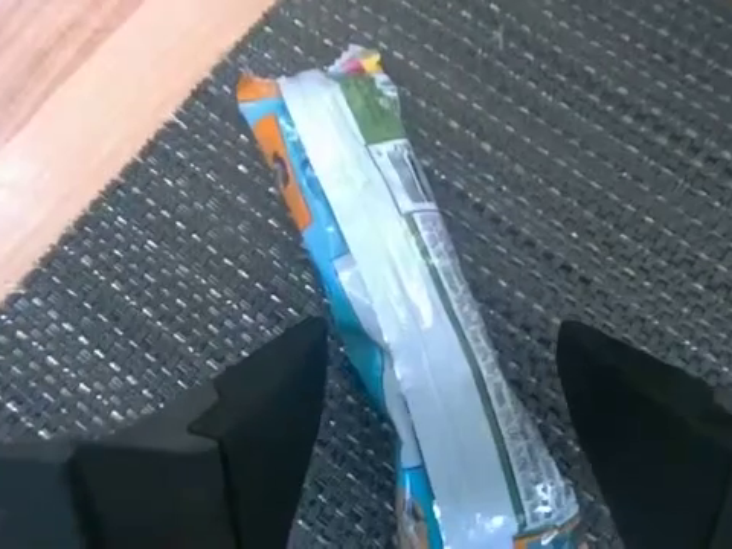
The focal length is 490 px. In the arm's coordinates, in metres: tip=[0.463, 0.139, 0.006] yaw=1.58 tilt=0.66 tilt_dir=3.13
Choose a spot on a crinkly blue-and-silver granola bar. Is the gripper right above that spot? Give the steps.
Crinkly blue-and-silver granola bar: at (397, 305)
Spot straight below the gripper: (443, 357)
Gap right in the picture ≈ -0.010 m
Gap up in the picture ≈ 0.007 m
Picture right, in the arm's axes = (cos(yaw), sin(yaw)) = (cos(1.58), sin(1.58)) = (-0.009, 1.000)
Picture up, in the arm's axes = (-sin(yaw), cos(yaw)) = (-1.000, -0.009)
Move = gap right × picture right + gap up × picture up = -0.010 × (-0.009, 1.000) + 0.007 × (-1.000, -0.009) = (-0.007, -0.010) m
Target = tip + move = (0.463, 0.139) + (-0.007, -0.010) = (0.456, 0.129) m
Length of the move = √((-0.007)² + (-0.010)²) = 0.012 m
Lined up (within 0.02 m)? 0.012 < 0.02, so yes
